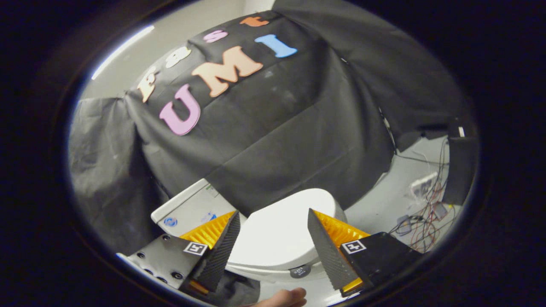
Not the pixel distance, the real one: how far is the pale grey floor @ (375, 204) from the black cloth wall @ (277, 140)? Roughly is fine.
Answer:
The distance is about 67 cm.
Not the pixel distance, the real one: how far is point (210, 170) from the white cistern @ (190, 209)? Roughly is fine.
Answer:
The distance is about 36 cm.
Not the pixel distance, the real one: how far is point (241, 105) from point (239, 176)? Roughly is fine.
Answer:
The distance is about 46 cm.
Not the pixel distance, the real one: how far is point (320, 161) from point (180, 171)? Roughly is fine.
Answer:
The distance is about 85 cm.
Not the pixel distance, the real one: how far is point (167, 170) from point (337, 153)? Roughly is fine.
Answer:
The distance is about 107 cm.
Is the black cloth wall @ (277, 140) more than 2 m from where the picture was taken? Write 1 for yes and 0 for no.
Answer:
0
